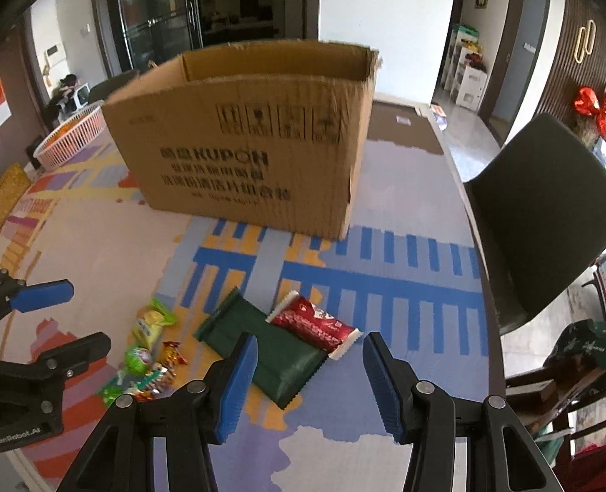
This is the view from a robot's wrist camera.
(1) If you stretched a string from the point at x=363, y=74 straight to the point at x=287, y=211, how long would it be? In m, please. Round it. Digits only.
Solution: 0.17
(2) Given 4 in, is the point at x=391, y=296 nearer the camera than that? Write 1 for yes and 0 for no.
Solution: 0
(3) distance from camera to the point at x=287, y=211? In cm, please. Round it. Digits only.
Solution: 22
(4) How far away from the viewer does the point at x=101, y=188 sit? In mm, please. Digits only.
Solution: 319
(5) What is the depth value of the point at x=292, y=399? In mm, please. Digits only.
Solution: 151
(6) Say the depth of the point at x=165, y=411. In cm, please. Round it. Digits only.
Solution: 6
